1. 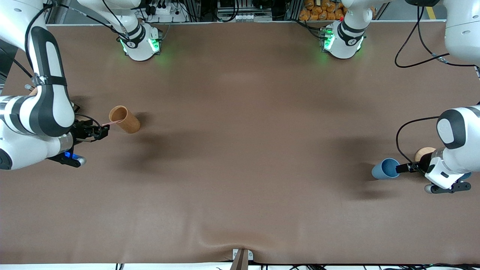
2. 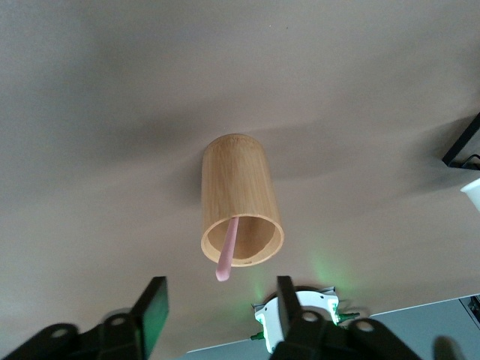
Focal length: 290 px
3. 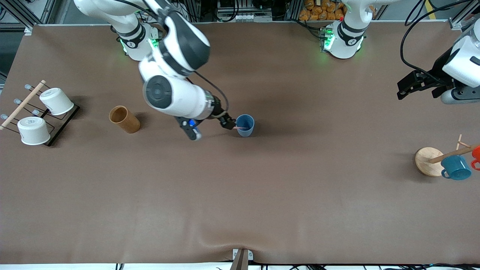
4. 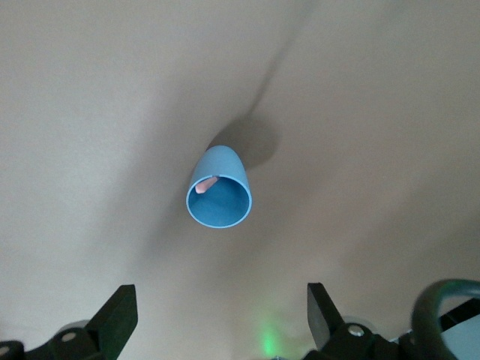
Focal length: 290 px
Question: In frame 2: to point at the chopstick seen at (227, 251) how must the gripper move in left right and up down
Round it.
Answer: Right: 0.00 metres, up: 0.01 metres

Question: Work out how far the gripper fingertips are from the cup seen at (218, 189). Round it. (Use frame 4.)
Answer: Approximately 0.25 metres

